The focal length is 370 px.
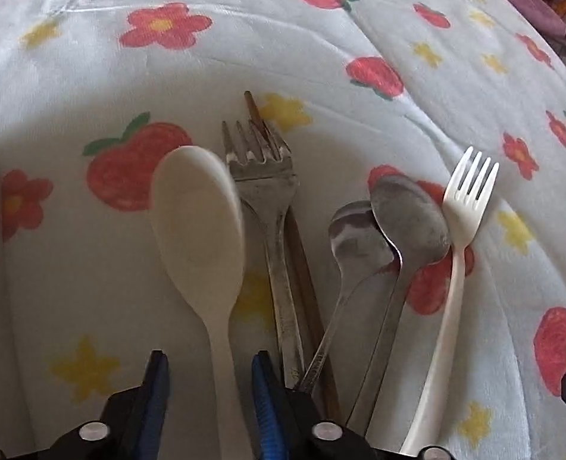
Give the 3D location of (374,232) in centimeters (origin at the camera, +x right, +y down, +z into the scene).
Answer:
(3.9, 0.1, 15.1)

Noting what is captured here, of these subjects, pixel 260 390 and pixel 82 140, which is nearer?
pixel 260 390

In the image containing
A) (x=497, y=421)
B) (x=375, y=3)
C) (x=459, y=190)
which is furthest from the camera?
(x=375, y=3)

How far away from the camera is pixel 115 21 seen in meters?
0.190

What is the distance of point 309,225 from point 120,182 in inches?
3.26

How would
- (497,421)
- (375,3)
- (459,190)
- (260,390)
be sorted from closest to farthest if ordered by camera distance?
(260,390) → (497,421) → (459,190) → (375,3)

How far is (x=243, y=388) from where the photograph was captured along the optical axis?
121 millimetres

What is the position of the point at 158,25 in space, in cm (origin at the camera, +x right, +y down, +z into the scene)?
(-7.0, -12.9, 19.2)

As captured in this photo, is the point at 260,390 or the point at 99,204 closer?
the point at 260,390

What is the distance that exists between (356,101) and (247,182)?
0.086 m

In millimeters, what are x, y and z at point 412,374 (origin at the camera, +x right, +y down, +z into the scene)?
(56, 57, 136)

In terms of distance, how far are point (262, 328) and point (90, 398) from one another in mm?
70

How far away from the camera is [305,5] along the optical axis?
225mm

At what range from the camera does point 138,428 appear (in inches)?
2.84

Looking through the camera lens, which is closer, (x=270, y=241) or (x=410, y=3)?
(x=270, y=241)

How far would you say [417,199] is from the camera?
16.6 centimetres

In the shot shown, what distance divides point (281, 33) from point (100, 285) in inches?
7.02

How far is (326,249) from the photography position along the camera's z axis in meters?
0.150

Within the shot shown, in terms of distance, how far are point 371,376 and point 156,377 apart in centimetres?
8.2

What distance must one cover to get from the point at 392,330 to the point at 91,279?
122 mm

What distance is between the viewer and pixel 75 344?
0.115 m

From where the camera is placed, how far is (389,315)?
0.465ft

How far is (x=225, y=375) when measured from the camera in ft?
0.395
